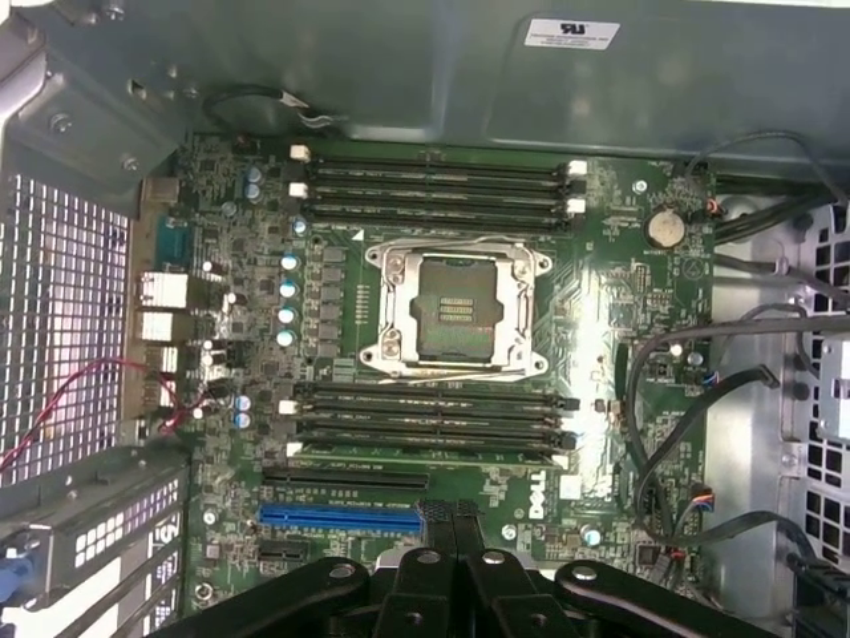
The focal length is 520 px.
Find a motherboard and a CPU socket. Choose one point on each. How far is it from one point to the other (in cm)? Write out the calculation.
Motherboard: pixel (426, 315), depth: about 28.7 cm
CPU socket: pixel (456, 298), depth: about 28.8 cm
Gap in the image plane: about 1.9 cm
Depth gap = 28.8 - 28.7 = 0.1 cm
Straight-line distance = sqrt(gap in the image plane^2 + depth gap^2) = sqrt(1.9^2 + 0.1^2) = 1.9 cm
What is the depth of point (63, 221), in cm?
20.6
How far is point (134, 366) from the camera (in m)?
0.26
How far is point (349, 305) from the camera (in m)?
0.29
